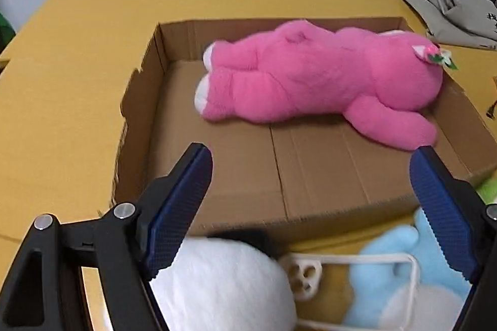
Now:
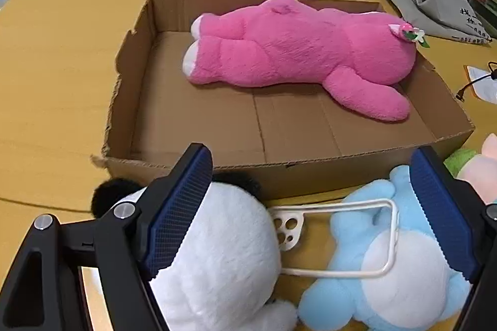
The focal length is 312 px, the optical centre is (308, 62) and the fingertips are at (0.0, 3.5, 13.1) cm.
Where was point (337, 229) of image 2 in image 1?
[356, 280]
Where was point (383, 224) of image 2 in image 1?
[404, 277]
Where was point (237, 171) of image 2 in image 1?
[252, 225]
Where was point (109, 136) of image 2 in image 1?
[116, 189]
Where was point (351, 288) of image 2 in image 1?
out of view
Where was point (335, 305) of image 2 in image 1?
out of view
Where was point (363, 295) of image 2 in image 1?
out of view
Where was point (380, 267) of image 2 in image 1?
[398, 326]
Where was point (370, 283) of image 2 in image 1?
out of view
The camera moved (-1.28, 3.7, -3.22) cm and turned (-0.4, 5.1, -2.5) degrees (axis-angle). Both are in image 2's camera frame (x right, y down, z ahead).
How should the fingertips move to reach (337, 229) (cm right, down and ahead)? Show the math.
Match in image 1: (356, 280)
Lens distortion: too large to triangulate
Depth by eye ≈ 26.5 cm
Right of the camera ≈ 2.7 cm
Down from the camera ≈ 15.9 cm
Offset = (right, down, depth) - fingertips = (2.7, 15.9, 26.5) - (0.0, 3.5, 13.1) = (2.7, 12.4, 13.4) cm
Would the fingertips close on that exact spot? no
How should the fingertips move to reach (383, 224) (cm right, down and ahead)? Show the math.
Match in image 1: (404, 277)
Lens distortion: too large to triangulate
Depth by eye ≈ 24.2 cm
Right of the camera ≈ 6.6 cm
Down from the camera ≈ 14.3 cm
Offset = (right, down, depth) - fingertips = (6.6, 14.3, 24.2) - (0.0, 3.5, 13.1) = (6.6, 10.8, 11.1) cm
Would the fingertips close on that exact spot? no
